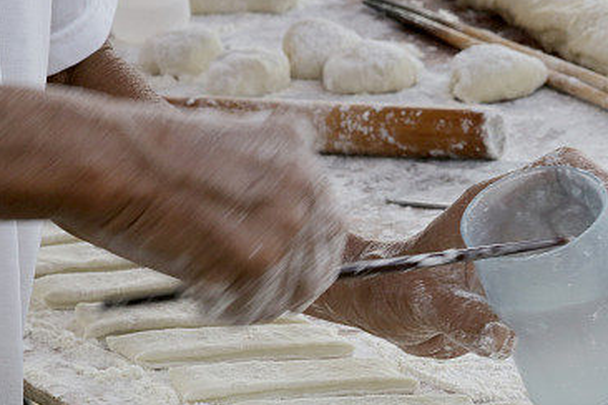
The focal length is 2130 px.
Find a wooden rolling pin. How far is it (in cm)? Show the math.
Location: (381, 126)
Edges: (168, 100), (504, 143)
Span in pixels = sqrt((504 - 168)^2 + (143 - 100)^2) = 339 px
Actual span: about 27.3 cm
Distance = focal length * actual span / span in pixels = 2130 * 27.3 / 339 = 171.5 cm
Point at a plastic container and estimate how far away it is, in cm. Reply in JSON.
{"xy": [557, 286], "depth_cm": 132.2}
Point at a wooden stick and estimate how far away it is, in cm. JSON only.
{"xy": [554, 77], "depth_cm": 185.9}
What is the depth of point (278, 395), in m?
1.434
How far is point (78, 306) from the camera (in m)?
1.530
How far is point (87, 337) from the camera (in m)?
1.506
